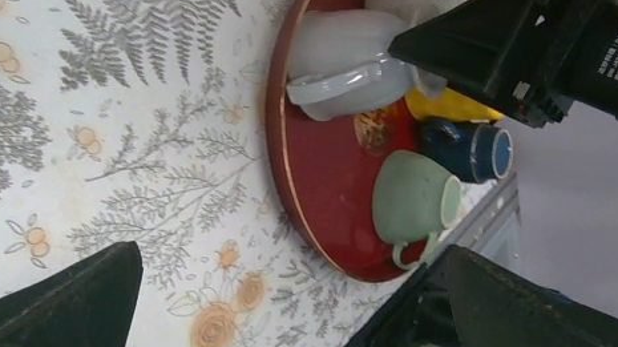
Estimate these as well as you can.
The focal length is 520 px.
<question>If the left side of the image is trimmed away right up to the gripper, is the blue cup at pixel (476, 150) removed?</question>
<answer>no</answer>
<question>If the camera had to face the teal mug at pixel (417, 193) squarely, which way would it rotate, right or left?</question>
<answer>right</answer>
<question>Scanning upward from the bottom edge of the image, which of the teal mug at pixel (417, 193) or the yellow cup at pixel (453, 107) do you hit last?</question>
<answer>the yellow cup</answer>
